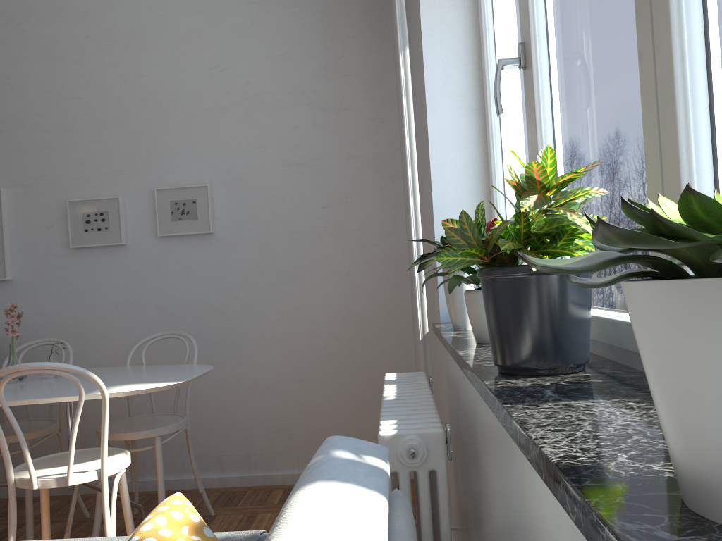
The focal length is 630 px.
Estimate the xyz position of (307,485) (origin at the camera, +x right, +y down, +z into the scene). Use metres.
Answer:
(-0.07, 0.28, 0.84)

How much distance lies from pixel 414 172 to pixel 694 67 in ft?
4.96

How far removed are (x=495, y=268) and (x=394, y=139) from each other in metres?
2.57

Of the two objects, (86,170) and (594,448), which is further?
(86,170)

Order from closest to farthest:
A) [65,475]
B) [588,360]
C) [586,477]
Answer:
1. [586,477]
2. [588,360]
3. [65,475]

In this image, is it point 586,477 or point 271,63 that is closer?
point 586,477

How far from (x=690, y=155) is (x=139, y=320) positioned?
10.7 ft

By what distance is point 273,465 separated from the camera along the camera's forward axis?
353 centimetres

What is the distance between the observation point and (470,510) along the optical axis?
1.68 meters

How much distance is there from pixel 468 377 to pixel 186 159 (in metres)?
2.78

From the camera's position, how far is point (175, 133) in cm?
356

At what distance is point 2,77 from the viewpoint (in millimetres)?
3616

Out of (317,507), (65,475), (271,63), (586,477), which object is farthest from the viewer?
(271,63)

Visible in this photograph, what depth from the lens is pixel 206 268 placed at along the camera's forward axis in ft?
11.7

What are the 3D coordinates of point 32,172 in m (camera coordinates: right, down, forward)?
(-1.89, -0.63, 3.61)

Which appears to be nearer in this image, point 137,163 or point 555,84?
point 555,84

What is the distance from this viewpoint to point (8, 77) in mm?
3614

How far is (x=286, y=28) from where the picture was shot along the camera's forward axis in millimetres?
3523

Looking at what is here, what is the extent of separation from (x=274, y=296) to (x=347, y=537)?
290cm

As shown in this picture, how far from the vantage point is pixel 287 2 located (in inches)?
139

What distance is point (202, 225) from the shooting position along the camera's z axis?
138 inches

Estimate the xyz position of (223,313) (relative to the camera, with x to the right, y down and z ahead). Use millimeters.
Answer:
(-782, 180, 3547)

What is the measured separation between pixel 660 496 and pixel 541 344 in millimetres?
557
